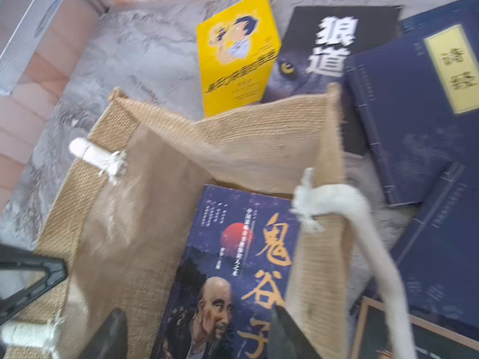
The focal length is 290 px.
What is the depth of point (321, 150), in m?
0.157
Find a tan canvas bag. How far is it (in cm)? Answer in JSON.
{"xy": [117, 226], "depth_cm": 26.2}
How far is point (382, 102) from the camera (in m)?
0.359
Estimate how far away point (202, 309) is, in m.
0.304
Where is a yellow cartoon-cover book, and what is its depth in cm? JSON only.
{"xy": [237, 37], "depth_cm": 51.8}
